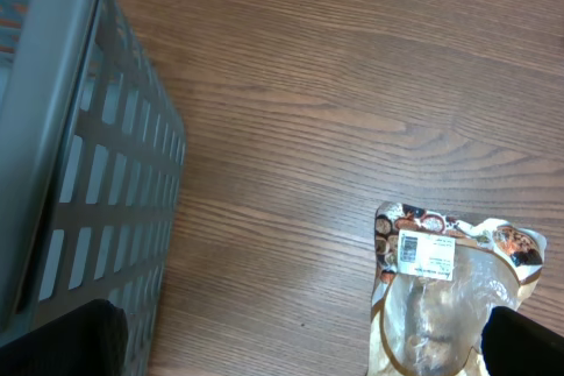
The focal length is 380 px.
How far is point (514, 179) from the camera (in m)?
0.38
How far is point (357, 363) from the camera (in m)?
0.36
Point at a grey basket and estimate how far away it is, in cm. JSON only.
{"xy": [58, 147], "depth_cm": 10.7}
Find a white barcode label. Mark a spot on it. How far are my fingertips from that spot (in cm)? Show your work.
Where the fingertips would meet: at (298, 324), depth ≈ 9.5 cm
White barcode label: at (425, 248), depth ≈ 34.0 cm
Ahead = object depth - fingertip depth = 34.0 - 9.5 = 24.5 cm
Right of the fingertips ≈ 11.2 cm
Down from the fingertips ≈ 1.9 cm
Distance = sqrt(ahead^2 + right^2 + down^2) = sqrt(24.5^2 + 11.2^2 + 1.9^2) = 27.0 cm
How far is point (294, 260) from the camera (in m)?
0.37
